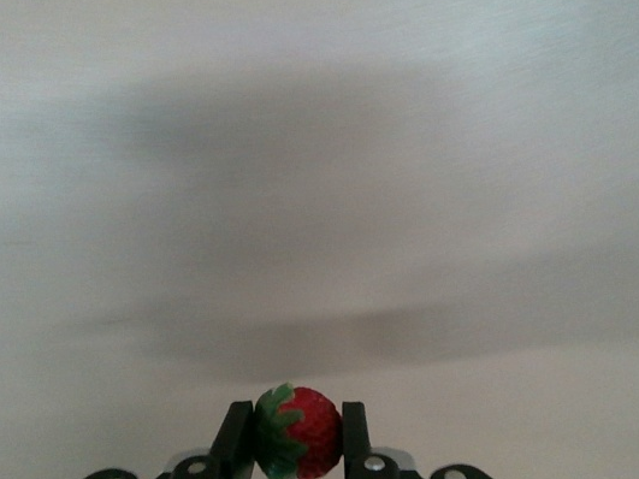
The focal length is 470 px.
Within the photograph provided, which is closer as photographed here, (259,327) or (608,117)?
(608,117)

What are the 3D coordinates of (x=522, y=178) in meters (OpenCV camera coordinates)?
(0.080, -0.024, 0.183)

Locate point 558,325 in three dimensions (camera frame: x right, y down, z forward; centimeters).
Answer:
(10.6, 3.8, 20.2)

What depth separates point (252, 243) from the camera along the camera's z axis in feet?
0.67

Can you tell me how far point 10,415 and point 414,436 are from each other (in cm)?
22.1

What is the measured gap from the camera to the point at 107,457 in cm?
25.9

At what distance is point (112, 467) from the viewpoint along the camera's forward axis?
0.26m

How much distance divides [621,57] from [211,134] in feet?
0.51

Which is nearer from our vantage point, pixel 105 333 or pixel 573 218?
pixel 573 218

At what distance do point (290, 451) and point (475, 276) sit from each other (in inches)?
4.23

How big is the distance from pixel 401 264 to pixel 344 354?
0.05 meters

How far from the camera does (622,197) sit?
18.1 centimetres

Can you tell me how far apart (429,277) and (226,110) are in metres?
0.11

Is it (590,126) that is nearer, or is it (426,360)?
(590,126)

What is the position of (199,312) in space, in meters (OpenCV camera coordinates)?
(-0.057, 0.035, 0.220)

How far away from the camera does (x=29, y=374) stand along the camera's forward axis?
9.65 inches

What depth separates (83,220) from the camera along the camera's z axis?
0.21 m

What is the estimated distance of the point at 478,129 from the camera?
0.586ft

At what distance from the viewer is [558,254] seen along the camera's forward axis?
0.19m

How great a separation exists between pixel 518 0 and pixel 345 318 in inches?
5.57

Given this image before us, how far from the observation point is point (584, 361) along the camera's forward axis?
20.7 cm

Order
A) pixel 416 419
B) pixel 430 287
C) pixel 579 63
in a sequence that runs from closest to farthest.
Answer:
pixel 579 63 → pixel 430 287 → pixel 416 419

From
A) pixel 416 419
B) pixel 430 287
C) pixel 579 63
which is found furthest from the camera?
pixel 416 419
